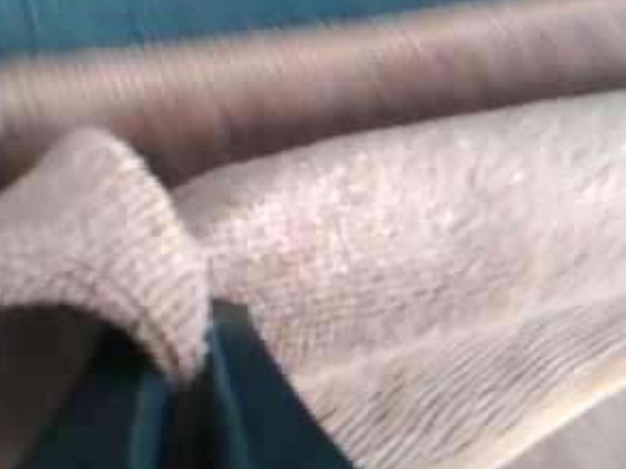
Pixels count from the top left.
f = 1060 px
### Please estimate how far the spot at [229, 439] lies from the spot at [556, 3]. Report lengths in mm. Digits only.
175

### Please estimate how far the spot at [302, 422] lies from the spot at [198, 115]. Report lengths in mm. Digits only.
98

### Please estimate how far the spot at [388, 91] lies from the spot at [465, 108]. Report lengths in mm. Digits only.
21

### Identify whichever of the spot at [302, 422] and the spot at [198, 115] lies farther from the camera.
spot at [198, 115]

